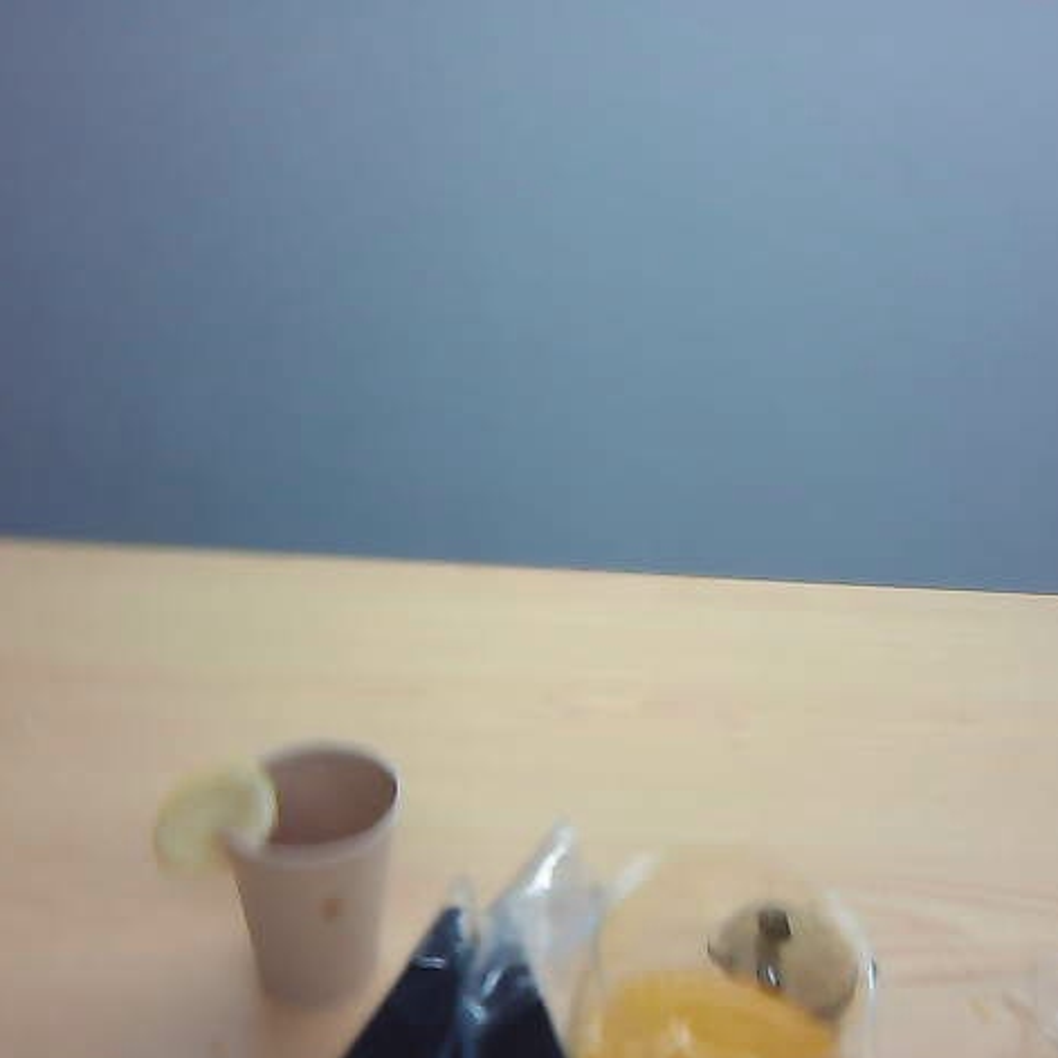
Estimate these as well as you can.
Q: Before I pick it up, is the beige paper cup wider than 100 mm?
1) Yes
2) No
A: 2) No
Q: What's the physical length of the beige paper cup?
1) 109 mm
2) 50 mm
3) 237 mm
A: 1) 109 mm
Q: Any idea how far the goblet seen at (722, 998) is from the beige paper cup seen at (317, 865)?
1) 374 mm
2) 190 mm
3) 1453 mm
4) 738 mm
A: 2) 190 mm
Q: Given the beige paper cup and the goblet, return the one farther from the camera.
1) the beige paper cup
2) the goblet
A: 1) the beige paper cup
